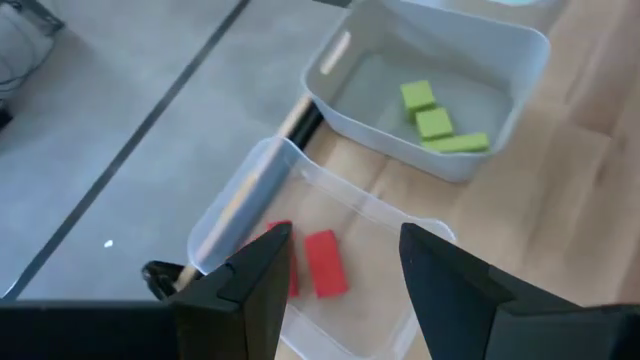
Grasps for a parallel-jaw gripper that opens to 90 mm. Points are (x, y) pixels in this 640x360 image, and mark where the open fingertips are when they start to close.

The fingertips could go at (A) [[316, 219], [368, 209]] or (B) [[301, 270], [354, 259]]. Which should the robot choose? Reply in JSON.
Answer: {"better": "B", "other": "misses"}

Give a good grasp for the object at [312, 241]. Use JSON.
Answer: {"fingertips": [[303, 272], [352, 258]]}

